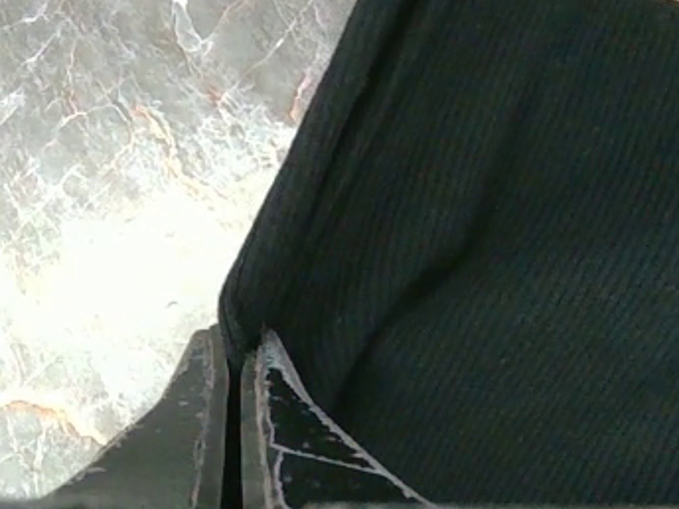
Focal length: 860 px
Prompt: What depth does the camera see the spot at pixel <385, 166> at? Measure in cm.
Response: approx. 17.9 centimetres

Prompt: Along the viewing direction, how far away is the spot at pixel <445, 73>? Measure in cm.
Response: approx. 18.0 centimetres

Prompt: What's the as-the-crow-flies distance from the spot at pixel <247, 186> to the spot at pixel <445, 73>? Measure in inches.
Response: approx. 1.9 inches

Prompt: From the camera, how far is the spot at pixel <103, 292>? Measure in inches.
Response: approx. 7.6 inches

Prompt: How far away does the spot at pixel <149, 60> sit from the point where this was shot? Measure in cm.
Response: approx. 19.7 centimetres

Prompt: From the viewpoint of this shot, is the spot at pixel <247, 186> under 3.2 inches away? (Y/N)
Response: N

